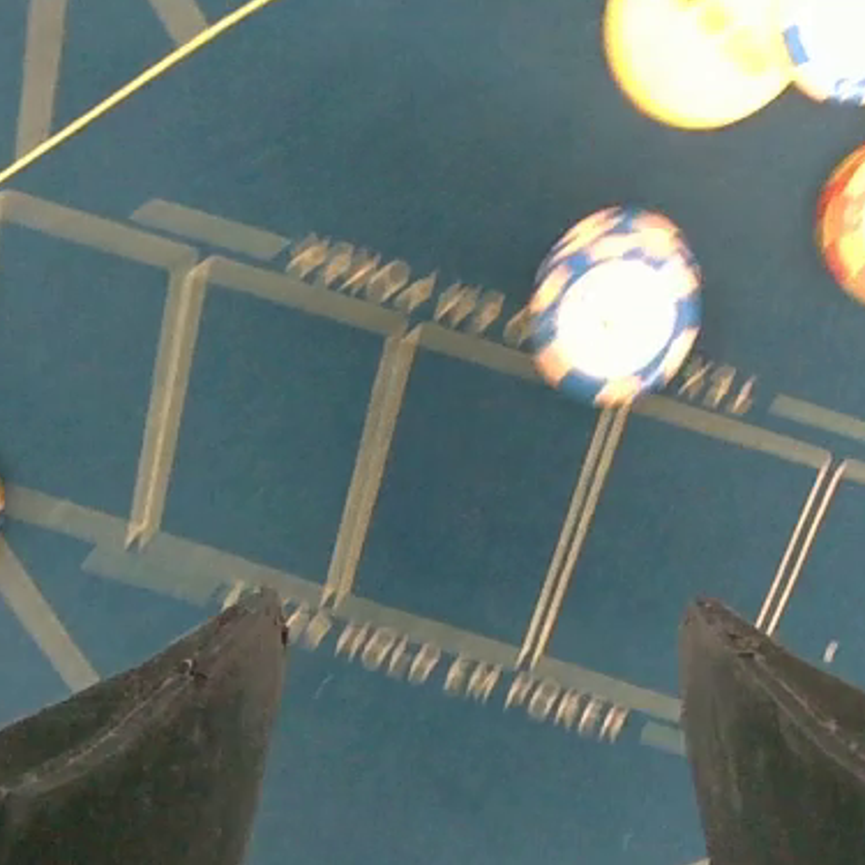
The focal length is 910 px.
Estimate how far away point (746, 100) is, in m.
0.22
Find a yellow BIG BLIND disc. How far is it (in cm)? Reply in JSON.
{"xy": [693, 26], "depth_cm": 21.8}
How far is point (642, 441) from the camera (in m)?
0.26
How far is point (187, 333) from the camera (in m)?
0.26
